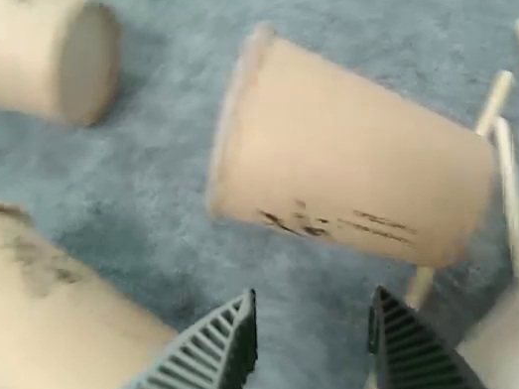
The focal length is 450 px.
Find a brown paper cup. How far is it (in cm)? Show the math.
Location: (326, 157)
Opposite edges: (333, 241), (373, 83)
Size in the image = √((373 − 333)² + (241 − 83)²) = 163 px
Actual size ≈ 5.5 cm
Distance = focal length × actual size ÷ size in the image = 450 × 5.5 ÷ 163 = 15.2 cm
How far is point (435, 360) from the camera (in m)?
0.10
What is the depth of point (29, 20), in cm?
15.9
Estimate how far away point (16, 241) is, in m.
0.14
